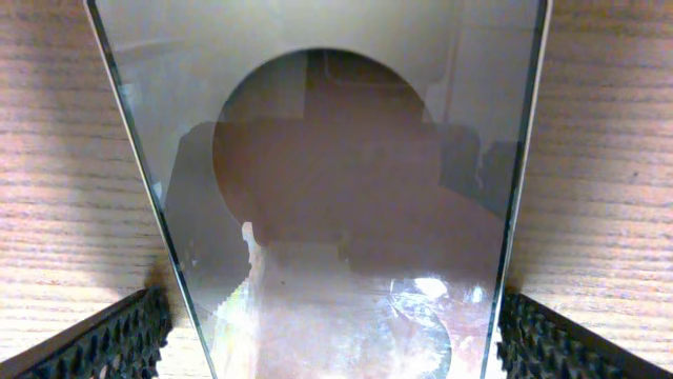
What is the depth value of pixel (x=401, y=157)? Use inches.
Roughly 2.8in.
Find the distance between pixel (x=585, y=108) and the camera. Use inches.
Roughly 2.8in.
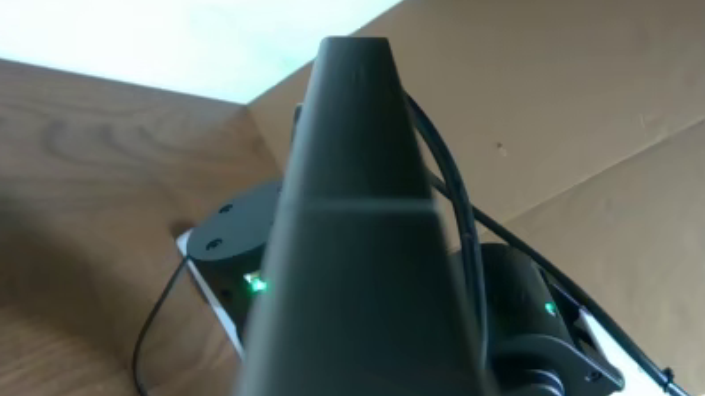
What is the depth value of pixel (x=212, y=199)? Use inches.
Roughly 31.1in.
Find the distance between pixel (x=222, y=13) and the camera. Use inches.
Roughly 28.2in.
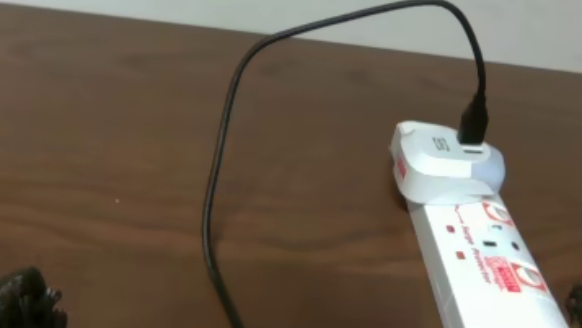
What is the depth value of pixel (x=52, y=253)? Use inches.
Roughly 12.3in.
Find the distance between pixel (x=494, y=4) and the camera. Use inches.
Roughly 23.3in.
